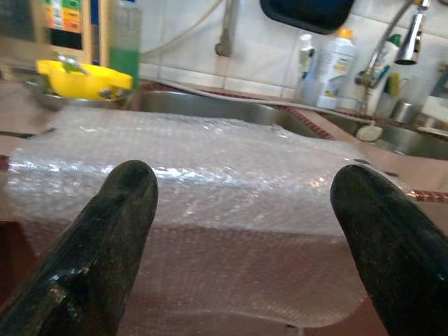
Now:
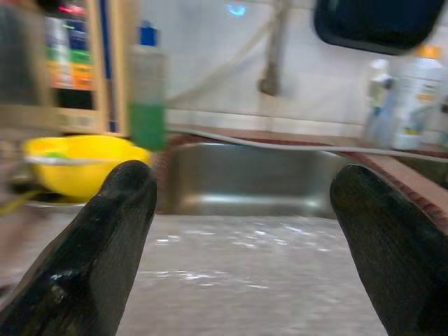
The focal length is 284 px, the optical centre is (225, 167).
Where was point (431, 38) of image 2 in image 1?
[345, 22]
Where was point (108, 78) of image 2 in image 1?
[93, 23]
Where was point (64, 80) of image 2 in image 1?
[56, 22]
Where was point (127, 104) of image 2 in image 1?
[108, 48]
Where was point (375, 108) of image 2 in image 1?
[303, 73]
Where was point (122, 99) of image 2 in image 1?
[104, 43]
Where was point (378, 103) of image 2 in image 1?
[305, 69]
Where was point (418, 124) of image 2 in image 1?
[336, 90]
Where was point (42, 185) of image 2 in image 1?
[50, 92]
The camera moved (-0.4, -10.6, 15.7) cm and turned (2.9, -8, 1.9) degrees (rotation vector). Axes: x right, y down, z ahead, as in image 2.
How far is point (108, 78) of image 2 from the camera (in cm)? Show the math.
In image 1: (93, 23)
Lens distortion: small
Without the rotation = (93, 23) rotated by (-2.9, 8, -1.9) degrees = (137, 51)
Shift in x = 137 - 108 = 29 px
Pixels from centre = 137 - 225 = -88 px
Depth = (focal length * move right - pixels from centre * move ahead) / shift = (284 * (-0.4) - (-88) * 15.7) / 29 = (-113.6 - (-1381.6)) / 29 = 1268 / 29 = 43.7 cm
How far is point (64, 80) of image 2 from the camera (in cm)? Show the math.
In image 1: (56, 22)
Lens distortion: small
Without the rotation = (56, 22) rotated by (-2.9, 8, -1.9) degrees = (105, 53)
Shift in x = 105 - 64 = 41 px
Pixels from centre = 105 - 225 = -120 px
Depth = (focal length * move right - pixels from centre * move ahead) / shift = (284 * (-0.4) - (-120) * 15.7) / 41 = (-113.6 - (-1884)) / 41 = 1770.4 / 41 = 43.2 cm
